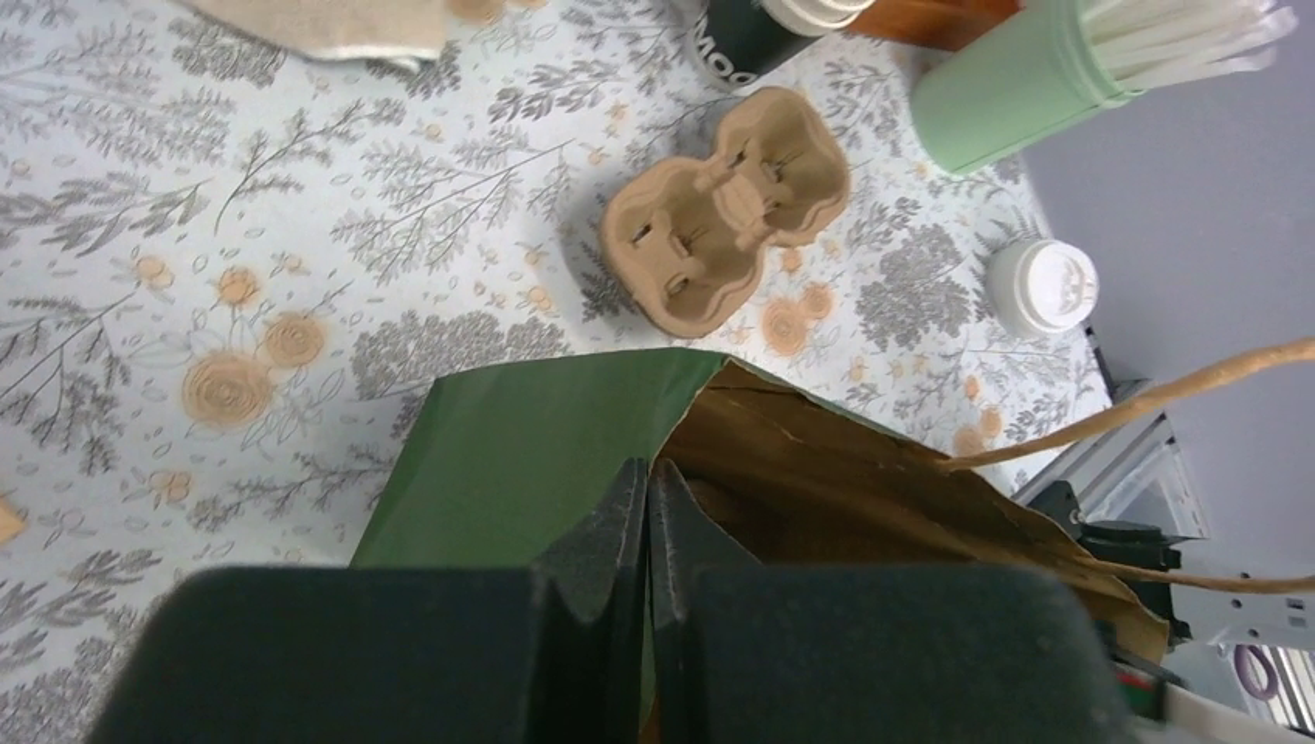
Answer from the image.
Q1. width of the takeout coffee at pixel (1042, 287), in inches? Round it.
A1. It's about 4 inches across.

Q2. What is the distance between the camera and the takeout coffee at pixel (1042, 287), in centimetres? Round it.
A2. It's 61 centimetres away.

